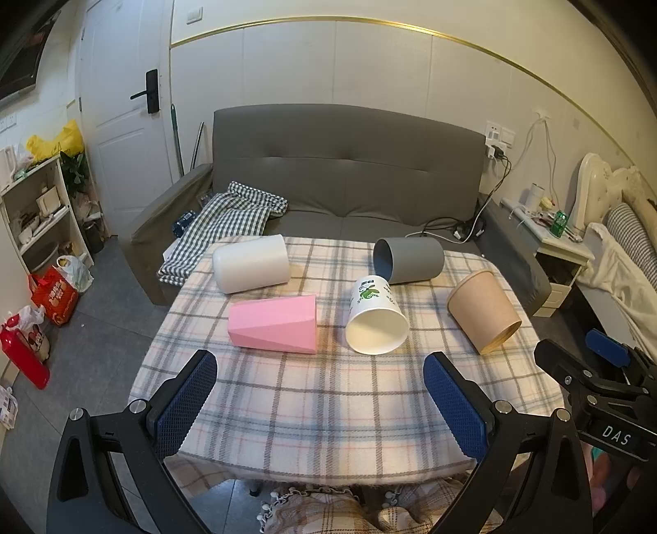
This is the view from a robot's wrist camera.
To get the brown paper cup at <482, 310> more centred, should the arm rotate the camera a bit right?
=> yes
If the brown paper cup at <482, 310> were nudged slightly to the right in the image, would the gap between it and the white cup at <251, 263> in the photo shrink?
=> no
